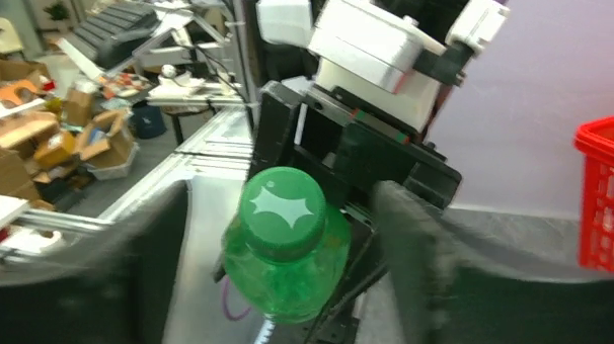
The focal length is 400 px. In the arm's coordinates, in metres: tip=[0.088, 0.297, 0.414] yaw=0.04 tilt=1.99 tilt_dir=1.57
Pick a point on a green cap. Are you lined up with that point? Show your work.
Green cap: pixel (282, 212)
Spot straight below the gripper: (282, 189)
Gap right in the image ≈ 0.001 m
Gap up in the image ≈ -0.018 m
Image right, in the arm's axes = (cos(yaw), sin(yaw)) = (cos(0.04), sin(0.04)) = (0.999, 0.040)
Image up, in the arm's axes = (-sin(yaw), cos(yaw)) = (-0.040, 0.999)
Move = gap right × image right + gap up × image up = 0.001 × (0.999, 0.040) + (-0.018) × (-0.040, 0.999) = (0.002, -0.018) m
Target = tip + move = (0.088, 0.297) + (0.002, -0.018) = (0.090, 0.279) m
Length of the move = √(0.002² + (-0.018)²) = 0.018 m
Lined up (within 0.02 m)? 0.018 < 0.02, so yes
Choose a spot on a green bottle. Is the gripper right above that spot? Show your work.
Green bottle: pixel (286, 240)
Spot straight below the gripper: (282, 189)
Gap right in the image ≈ 0.002 m
Gap up in the image ≈ -0.026 m
Image right, in the arm's axes = (cos(yaw), sin(yaw)) = (cos(0.04), sin(0.04)) = (0.999, 0.040)
Image up, in the arm's axes = (-sin(yaw), cos(yaw)) = (-0.040, 0.999)
Move = gap right × image right + gap up × image up = 0.002 × (0.999, 0.040) + (-0.026) × (-0.040, 0.999) = (0.003, -0.026) m
Target = tip + move = (0.088, 0.297) + (0.003, -0.026) = (0.091, 0.271) m
Length of the move = √(0.003² + (-0.026)²) = 0.026 m
Lined up (within 0.02 m)? 0.026 ≥ 0.02, so no
